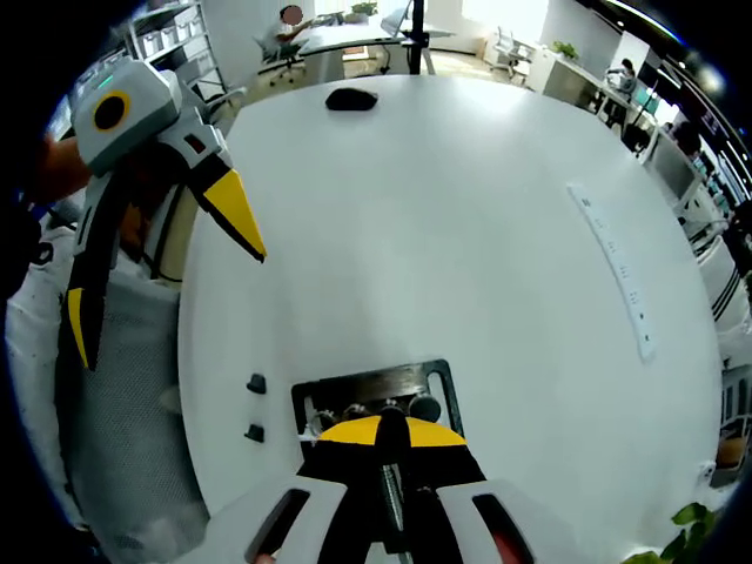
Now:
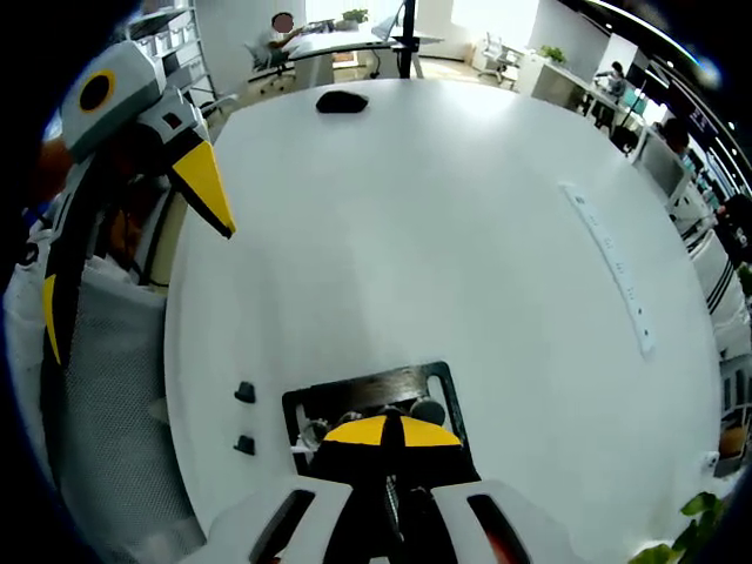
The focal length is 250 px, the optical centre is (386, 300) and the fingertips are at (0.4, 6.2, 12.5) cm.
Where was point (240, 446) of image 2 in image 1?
[250, 434]
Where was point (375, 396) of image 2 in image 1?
[378, 390]
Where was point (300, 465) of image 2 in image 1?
[306, 454]
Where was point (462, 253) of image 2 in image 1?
[468, 254]
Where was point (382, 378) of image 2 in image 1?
[385, 374]
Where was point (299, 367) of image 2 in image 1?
[307, 361]
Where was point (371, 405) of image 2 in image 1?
[374, 399]
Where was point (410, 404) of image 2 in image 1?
[409, 400]
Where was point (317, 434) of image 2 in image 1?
[324, 424]
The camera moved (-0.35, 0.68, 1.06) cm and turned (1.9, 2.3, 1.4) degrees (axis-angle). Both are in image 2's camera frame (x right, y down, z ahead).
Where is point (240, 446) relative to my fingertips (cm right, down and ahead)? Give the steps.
Match in image 1: (250, 434)
Lens distortion: too large to triangulate
Depth by eye ≈ 15.4 cm
Right of the camera ≈ -12.1 cm
Down from the camera ≈ 12.0 cm
From the fingertips = (right, down, depth) − fingertips = (-12.1, 12.0, 15.4) − (0.4, 6.2, 12.5) = (-12.5, 5.8, 2.9) cm
Is that point where the fingertips would close? no
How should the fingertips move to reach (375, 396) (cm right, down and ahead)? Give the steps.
Match in image 1: (378, 390)
Lens distortion: small
Without the rotation = (378, 390) rotated by (-1.9, -2.3, -1.4) degrees = (370, 400)
Disparity in x = 370 − 375 = -5 px, too small to triangulate
Depth by eye ≈ 14.7 cm
Right of the camera ≈ -0.7 cm
Down from the camera ≈ 6.0 cm
From the fingertips = (right, down, depth) − fingertips = (-0.7, 6.0, 14.7) − (0.4, 6.2, 12.5) = (-1.1, -0.2, 2.2) cm
Is that point where the fingertips would close? no
